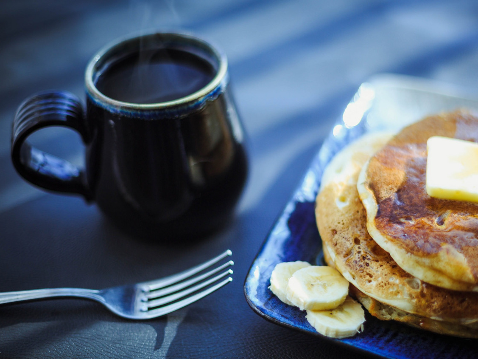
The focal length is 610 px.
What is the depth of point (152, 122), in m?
0.291
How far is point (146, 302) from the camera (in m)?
0.311
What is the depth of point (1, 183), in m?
0.385
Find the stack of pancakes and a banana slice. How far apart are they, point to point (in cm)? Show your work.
Stack of pancakes: at (462, 236), depth ≈ 27.5 cm
Banana slice: at (317, 288), depth ≈ 28.6 cm
Offset across the image ≈ 7.0 cm
Depth offset = 28.6 - 27.5 = 1.1 cm
Distance = √(offset across the image² + depth offset²) = √(7.0² + 1.1²) = 7.1 cm
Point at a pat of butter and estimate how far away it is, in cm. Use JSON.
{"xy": [464, 171], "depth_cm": 29.3}
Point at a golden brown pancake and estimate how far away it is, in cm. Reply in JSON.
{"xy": [401, 283], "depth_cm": 27.9}
